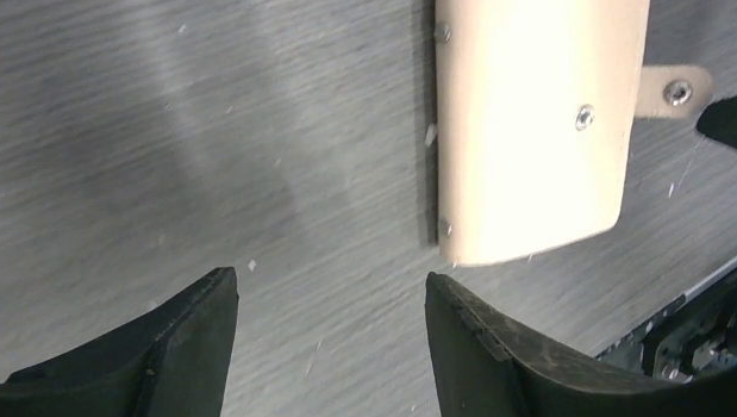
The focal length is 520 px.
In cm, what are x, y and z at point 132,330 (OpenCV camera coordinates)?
(-4.6, 2.4, 9.7)

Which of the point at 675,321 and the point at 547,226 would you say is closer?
the point at 547,226

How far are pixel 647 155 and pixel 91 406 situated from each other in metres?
0.289

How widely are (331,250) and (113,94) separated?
9.1 cm

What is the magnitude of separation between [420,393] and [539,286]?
0.083 metres

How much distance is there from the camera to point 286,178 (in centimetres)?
17.0

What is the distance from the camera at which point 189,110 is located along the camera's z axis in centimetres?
14.6

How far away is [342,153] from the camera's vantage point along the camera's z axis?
0.585 feet

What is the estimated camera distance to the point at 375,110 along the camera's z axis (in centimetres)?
18.0

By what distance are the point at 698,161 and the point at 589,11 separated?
0.573 ft

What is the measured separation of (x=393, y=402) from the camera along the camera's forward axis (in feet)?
0.792

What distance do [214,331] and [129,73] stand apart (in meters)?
0.072

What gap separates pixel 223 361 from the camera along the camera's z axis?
0.127m

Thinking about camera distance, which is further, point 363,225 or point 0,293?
point 363,225

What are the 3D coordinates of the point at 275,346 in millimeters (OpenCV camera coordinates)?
(-35, 52, 192)

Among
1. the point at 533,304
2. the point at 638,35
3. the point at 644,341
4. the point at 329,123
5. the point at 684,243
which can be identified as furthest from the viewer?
the point at 644,341

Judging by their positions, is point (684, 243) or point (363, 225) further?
point (684, 243)

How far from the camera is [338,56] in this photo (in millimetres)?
165

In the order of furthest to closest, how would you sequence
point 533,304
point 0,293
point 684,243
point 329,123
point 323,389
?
point 684,243 > point 533,304 > point 323,389 > point 329,123 > point 0,293

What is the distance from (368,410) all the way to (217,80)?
16.2 cm

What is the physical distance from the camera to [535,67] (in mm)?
183

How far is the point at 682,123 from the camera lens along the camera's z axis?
11.28 inches

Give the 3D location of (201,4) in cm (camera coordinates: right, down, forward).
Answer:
(-4.5, -5.6, 13.8)
